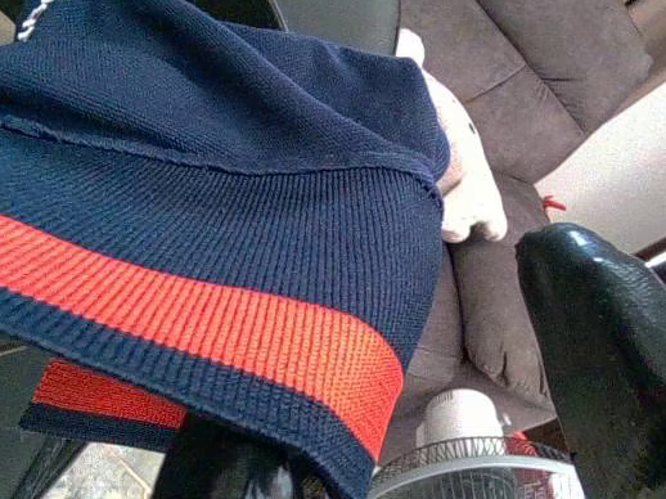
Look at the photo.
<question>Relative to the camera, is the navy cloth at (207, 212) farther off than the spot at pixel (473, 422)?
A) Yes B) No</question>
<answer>B</answer>
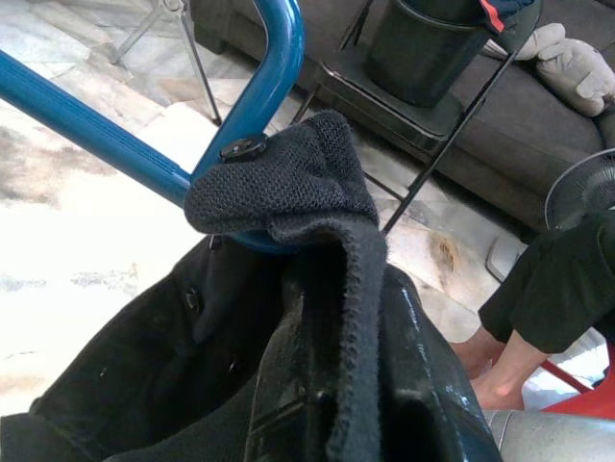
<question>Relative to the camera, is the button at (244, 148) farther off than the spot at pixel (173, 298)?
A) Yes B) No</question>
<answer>B</answer>
